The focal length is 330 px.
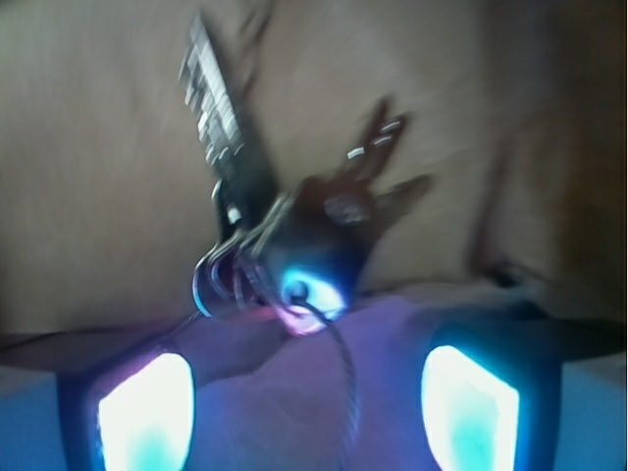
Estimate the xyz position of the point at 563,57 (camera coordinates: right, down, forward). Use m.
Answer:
(0.059, -0.041, 0.065)

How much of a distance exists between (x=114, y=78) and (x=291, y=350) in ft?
0.232

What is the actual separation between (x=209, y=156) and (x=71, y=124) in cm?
2.8

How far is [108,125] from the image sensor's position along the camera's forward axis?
0.204 ft

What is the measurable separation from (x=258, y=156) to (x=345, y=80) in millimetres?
25

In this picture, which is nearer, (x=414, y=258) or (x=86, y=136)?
(x=86, y=136)

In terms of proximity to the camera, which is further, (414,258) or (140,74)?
(414,258)

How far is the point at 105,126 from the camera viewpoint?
6.2cm

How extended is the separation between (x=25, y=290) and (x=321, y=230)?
0.214 feet

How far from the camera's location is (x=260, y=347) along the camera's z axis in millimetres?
79

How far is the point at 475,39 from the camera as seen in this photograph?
0.234 ft

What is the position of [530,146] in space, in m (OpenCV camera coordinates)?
(0.055, -0.022, 0.073)

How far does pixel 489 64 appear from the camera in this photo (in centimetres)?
7.3

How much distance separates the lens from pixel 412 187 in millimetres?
77

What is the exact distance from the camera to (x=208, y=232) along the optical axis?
0.232 feet

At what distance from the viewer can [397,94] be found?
0.237 feet

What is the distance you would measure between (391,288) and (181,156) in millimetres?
59

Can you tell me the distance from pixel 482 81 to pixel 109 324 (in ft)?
0.339

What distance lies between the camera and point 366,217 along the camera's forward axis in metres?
0.074

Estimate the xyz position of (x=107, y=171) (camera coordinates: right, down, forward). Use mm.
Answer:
(-39, -14, 64)
